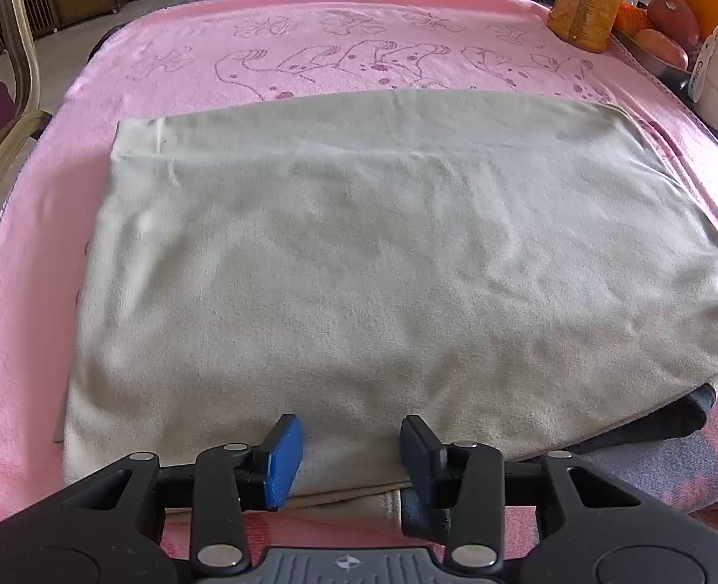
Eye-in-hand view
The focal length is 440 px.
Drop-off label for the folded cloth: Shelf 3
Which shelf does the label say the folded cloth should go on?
Shelf 3
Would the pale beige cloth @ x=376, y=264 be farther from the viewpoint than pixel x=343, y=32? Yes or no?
No
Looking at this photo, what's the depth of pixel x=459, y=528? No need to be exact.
Its depth is about 0.07 m.
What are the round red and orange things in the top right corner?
Fruit
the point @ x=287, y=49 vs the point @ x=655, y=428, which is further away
The farther one is the point @ x=287, y=49.
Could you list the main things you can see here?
Beige cloth, pink table cover, gripper, fruit, orange container, part of a chair
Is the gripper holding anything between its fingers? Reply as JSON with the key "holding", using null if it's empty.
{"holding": null}
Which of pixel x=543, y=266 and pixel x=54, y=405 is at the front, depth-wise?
The closer one is pixel x=54, y=405.
